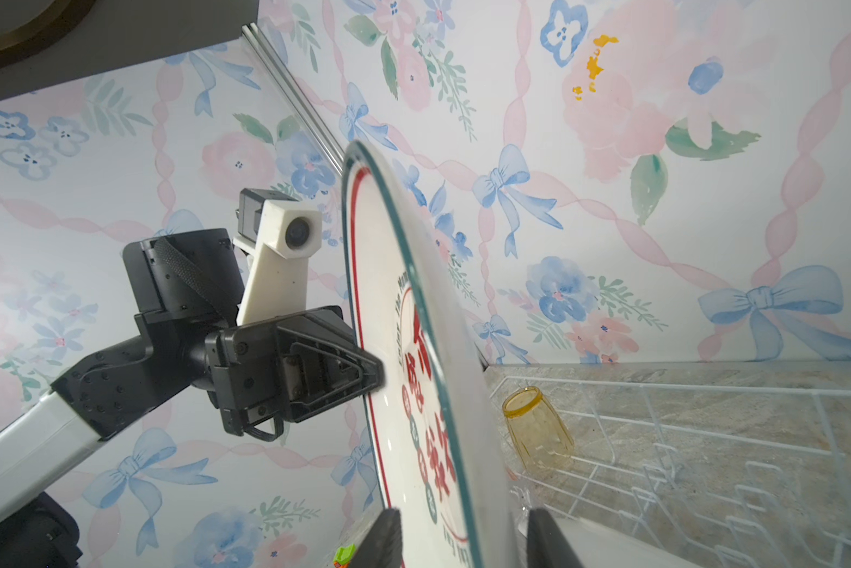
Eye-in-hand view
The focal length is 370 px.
Q: Does the rack at (788, 396) appear to the left or to the right of the yellow tumbler at (536, 432) in the frame?
A: right
Q: Quick one: the yellow tumbler at (536, 432) wider than 40 millimeters?
A: yes
